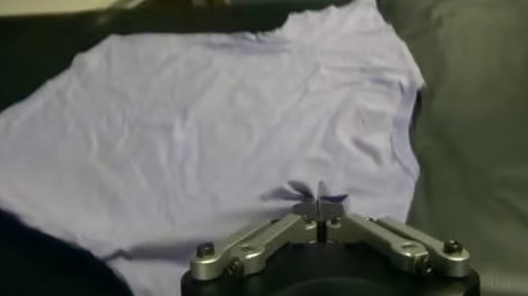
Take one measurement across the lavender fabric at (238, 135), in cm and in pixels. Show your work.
Actual span ≈ 44.1 cm
Edges: (35, 227), (412, 58)
Span in the image = √((412 − 35)² + (227 − 58)²) = 413 px
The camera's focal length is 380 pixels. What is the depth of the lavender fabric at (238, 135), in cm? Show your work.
Distance from the camera = focal length × actual span ÷ span in the image = 380 × 44.1 ÷ 413 = 40.6 cm
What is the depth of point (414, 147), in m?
0.36
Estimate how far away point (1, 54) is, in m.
0.73
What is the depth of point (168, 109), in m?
0.47
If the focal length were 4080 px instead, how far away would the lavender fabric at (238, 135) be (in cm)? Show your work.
Distance from the camera = focal length × actual span ÷ span in the image = 4080 × 44.1 ÷ 413 = 435.7 cm
